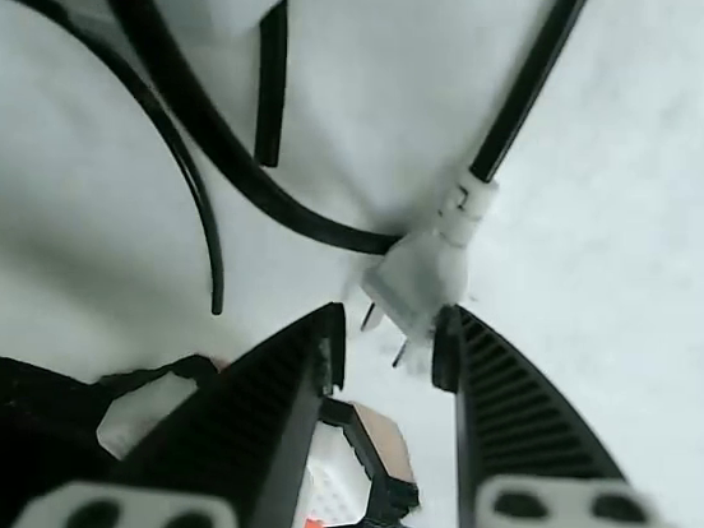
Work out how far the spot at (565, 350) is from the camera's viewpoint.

14.9cm

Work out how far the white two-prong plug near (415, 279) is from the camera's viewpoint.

12.8cm

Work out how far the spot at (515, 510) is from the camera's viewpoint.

7.5cm

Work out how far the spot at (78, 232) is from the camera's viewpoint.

15.9cm

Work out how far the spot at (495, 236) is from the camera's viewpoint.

12.6cm

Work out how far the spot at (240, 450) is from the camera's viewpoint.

9.1cm

